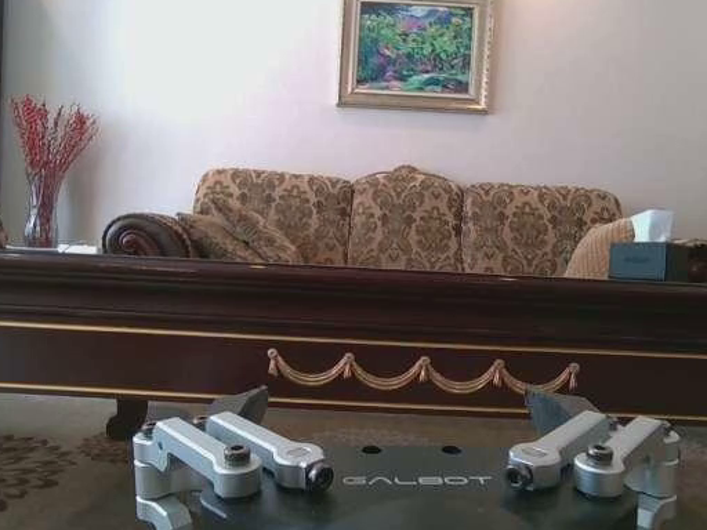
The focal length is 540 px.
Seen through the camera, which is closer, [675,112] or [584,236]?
[584,236]

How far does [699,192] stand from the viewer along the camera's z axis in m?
2.77

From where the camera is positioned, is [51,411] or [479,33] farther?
[479,33]

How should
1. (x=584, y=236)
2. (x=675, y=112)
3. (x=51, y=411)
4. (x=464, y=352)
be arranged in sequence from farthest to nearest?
(x=675, y=112) → (x=584, y=236) → (x=51, y=411) → (x=464, y=352)

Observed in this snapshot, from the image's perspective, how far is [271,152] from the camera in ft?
9.46

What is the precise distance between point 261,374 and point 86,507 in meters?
0.60

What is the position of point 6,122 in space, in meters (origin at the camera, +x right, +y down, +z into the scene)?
(-1.840, -0.759, 2.921)

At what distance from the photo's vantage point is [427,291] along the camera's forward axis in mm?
756

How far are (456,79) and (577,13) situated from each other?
0.74 meters

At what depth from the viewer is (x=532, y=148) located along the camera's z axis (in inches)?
111.08

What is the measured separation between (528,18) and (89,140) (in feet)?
7.86

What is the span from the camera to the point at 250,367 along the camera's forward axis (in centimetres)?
78.9

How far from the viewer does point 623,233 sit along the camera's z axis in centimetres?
204.1

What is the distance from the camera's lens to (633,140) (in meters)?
2.79

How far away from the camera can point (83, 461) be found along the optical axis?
52.10 inches

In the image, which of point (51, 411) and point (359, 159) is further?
point (359, 159)

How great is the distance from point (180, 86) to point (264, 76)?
0.45 m

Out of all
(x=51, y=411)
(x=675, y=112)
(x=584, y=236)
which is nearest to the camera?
(x=51, y=411)

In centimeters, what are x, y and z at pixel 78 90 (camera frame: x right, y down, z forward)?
(-145.9, -92.7, 291.5)

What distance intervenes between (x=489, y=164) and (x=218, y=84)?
149.0 centimetres

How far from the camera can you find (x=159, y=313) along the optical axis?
31.07 inches

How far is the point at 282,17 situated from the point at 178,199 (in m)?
1.11

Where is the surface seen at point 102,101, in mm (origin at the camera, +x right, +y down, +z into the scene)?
(-1327, -868, 2911)
